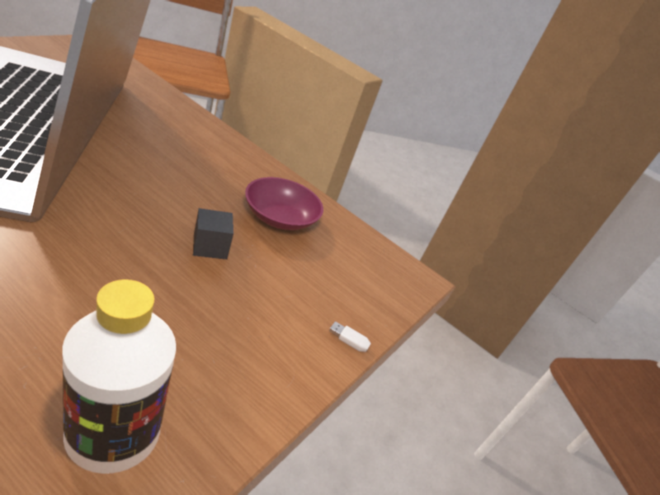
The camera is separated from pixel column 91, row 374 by 0.287 meters.
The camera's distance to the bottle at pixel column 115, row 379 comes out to 0.289 meters.
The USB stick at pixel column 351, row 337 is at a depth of 0.499 meters.
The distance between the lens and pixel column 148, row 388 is 0.303 meters.
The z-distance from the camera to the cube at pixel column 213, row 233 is 0.518 meters.
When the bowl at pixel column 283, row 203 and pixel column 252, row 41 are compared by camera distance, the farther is pixel column 252, row 41.
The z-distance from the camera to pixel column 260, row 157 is 0.730 meters.
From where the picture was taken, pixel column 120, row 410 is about 0.302 meters away.
